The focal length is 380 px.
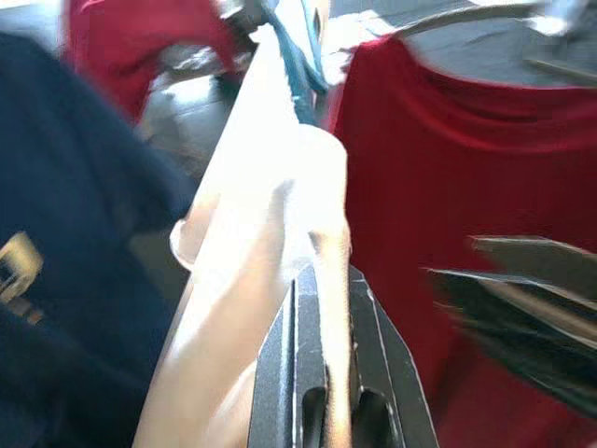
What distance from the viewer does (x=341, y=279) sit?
0.083 m

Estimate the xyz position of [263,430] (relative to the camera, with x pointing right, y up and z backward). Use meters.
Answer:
(-0.006, -0.034, -0.061)

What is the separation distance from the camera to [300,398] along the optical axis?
6.4 centimetres

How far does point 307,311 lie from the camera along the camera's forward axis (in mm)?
78

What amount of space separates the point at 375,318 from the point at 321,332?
0.040ft

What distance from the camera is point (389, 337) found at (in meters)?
0.075

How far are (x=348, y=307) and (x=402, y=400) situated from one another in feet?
0.068

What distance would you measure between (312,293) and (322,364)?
0.017 m

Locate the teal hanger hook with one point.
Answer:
(299, 75)

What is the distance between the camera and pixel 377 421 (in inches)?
2.57

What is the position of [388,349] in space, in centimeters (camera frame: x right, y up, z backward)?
(1.7, -2.4, -7.3)

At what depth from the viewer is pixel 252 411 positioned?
6.5 centimetres

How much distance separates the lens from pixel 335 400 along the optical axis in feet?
0.214

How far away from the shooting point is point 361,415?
0.067 m
